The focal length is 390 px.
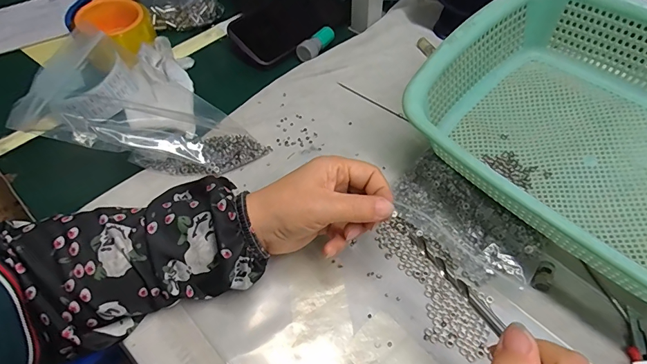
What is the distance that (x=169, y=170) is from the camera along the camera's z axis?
1.294 ft

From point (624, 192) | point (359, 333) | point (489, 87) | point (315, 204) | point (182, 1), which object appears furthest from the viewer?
point (182, 1)

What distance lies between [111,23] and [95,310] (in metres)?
0.404

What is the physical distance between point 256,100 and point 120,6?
23.6 cm

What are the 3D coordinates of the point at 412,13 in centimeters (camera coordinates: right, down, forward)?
(12.7, -24.2, 55.5)

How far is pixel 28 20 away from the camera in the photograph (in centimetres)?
57.3

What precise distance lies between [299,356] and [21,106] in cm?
30.8

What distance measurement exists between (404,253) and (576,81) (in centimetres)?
25.8

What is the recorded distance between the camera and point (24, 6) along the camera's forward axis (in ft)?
1.945

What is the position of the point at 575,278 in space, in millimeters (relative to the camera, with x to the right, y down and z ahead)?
(205, 78, 314)

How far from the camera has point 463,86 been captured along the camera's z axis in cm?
39.0

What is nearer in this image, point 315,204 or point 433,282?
point 315,204

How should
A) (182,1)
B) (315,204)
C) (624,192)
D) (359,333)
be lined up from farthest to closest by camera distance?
(182,1)
(624,192)
(359,333)
(315,204)

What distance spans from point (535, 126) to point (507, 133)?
2.9 cm

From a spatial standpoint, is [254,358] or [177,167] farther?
[177,167]

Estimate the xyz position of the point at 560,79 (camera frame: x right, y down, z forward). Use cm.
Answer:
(24.5, -10.5, 39.8)

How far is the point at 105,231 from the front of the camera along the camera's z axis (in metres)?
0.270

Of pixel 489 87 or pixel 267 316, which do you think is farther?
pixel 489 87

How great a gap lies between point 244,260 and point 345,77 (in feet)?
0.944

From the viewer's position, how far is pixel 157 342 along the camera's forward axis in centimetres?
29.2

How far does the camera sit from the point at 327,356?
0.934 feet

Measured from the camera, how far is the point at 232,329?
0.972 feet

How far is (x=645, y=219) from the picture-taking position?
31.9cm
